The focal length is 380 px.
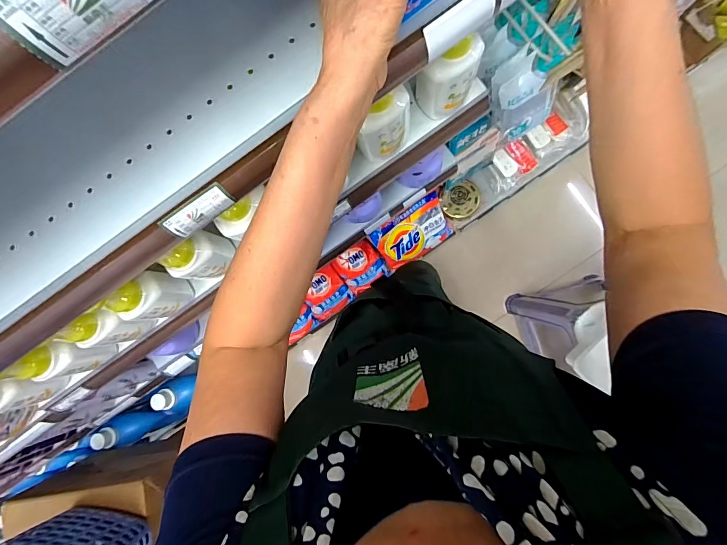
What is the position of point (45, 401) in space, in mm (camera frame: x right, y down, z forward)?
(-519, 209, 626)

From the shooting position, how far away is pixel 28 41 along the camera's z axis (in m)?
0.143

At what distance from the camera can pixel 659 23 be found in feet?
0.835

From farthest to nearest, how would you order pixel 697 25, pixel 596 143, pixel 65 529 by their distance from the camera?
pixel 697 25 > pixel 65 529 > pixel 596 143

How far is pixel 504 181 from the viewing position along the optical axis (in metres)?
1.300

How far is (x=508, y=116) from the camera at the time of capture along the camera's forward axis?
68.5cm

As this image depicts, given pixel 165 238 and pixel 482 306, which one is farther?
pixel 482 306

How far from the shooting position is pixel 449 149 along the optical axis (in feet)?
3.024

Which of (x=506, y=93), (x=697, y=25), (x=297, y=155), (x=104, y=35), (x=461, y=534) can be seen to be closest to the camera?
(x=104, y=35)

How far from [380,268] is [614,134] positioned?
103.9 centimetres

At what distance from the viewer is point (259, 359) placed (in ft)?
1.056

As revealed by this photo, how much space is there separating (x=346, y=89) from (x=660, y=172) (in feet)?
0.831

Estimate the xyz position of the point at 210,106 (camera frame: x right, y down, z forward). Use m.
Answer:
(-0.136, -0.147, 0.335)

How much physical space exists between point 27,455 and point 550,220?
177.6 centimetres

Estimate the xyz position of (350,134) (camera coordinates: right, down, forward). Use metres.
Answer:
(-0.009, -0.099, 0.271)

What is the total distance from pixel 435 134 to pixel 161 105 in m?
0.405

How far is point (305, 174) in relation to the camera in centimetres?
27.4

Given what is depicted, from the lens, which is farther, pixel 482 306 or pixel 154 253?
pixel 482 306

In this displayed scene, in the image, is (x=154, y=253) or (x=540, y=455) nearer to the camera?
(x=540, y=455)

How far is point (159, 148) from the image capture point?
1.117 ft

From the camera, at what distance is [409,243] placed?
50.39 inches

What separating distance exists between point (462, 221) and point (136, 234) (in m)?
1.201

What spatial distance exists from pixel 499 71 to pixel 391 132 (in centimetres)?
22.6
